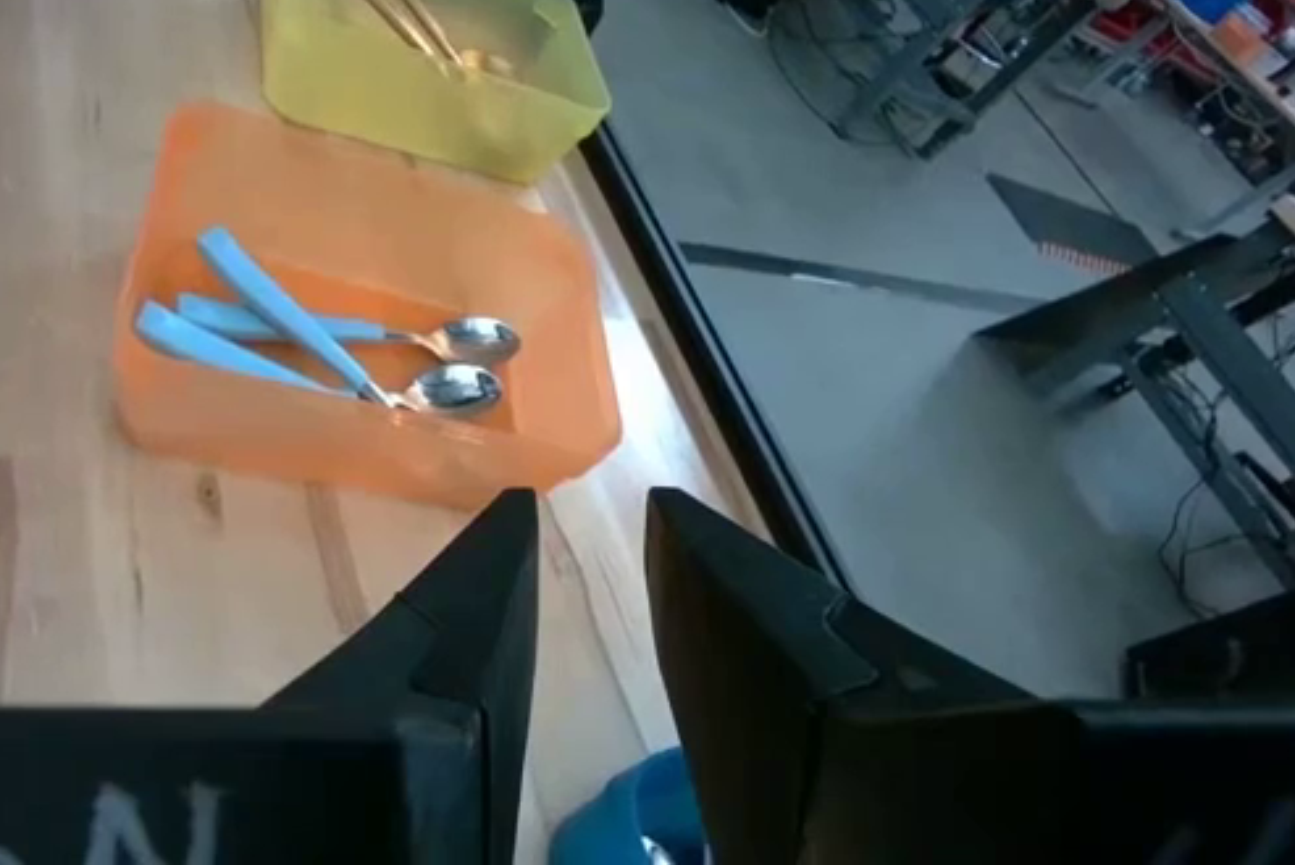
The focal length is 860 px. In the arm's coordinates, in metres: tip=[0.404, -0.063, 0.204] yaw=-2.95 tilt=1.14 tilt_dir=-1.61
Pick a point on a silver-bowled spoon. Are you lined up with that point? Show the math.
Silver-bowled spoon: at (471, 340)
Spot straight below the gripper: below the image
Offset right in the image ≈ 0.050 m
Offset up in the image ≈ 0.220 m
Image right, in the arm's axes = (cos(yaw), sin(yaw)) = (cos(-2.95), sin(-2.95)) = (-0.982, -0.190)
Image up, in the arm's axes = (-sin(yaw), cos(yaw)) = (0.190, -0.982)
Move = offset right * image right + offset up * image up = 0.050 * (-0.982, -0.190) + 0.220 * (0.190, -0.982) = (-0.007, -0.226) m
Target = tip + move = (0.404, -0.063) + (-0.007, -0.226) = (0.397, -0.289) m
Distance to move = sqrt((-0.007)^2 + (-0.226)^2) = 0.226 m
Lined up (within 0.02 m)? 0.226 >= 0.02, so no
